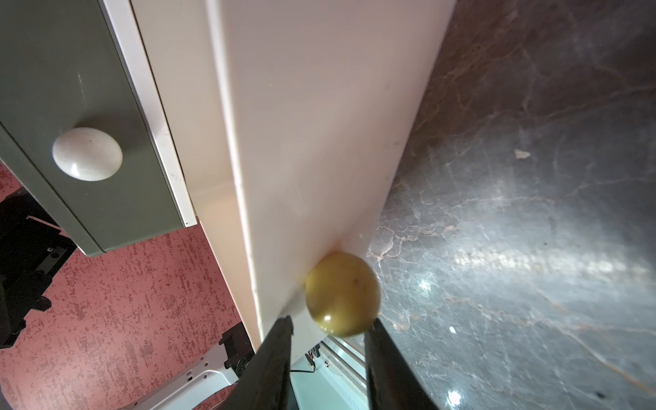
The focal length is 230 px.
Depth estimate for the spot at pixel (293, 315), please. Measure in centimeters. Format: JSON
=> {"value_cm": 10.6}
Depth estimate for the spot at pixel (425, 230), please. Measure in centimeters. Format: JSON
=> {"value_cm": 16.7}
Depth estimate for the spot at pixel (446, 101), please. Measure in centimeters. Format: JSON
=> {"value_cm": 13.2}
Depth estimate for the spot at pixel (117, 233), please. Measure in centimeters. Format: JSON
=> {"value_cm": 18.8}
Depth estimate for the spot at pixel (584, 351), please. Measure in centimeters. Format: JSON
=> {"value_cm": 10.9}
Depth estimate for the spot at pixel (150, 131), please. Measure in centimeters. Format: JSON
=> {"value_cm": 15.6}
